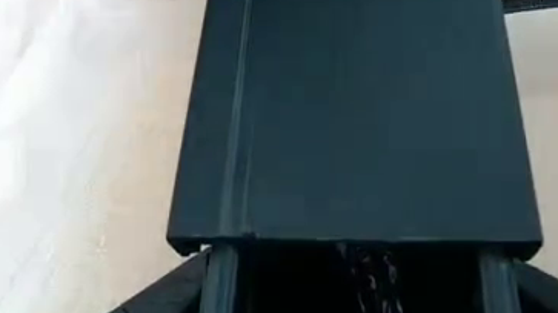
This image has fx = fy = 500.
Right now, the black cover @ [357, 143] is 3.3 cm from the gripper tips.
